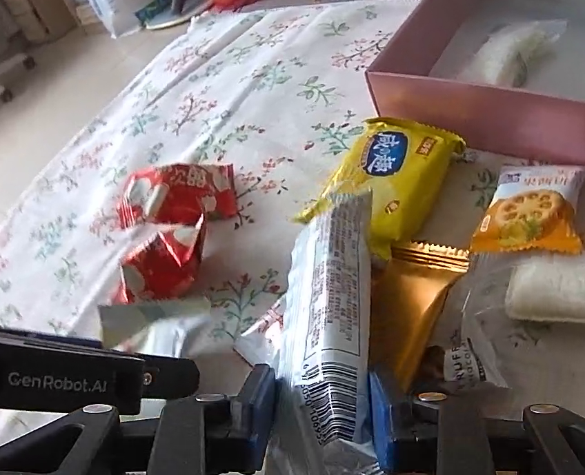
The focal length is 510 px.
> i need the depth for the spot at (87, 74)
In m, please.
1.639 m from the camera.
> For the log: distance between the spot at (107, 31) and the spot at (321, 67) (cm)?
They're about 181.6 cm apart.
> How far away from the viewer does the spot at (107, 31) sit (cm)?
Approximately 187.1 cm.
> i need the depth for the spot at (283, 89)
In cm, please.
Somewhere near 38.0 cm.
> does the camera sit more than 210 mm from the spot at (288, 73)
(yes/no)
yes
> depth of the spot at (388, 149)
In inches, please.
It's about 10.3 in away.
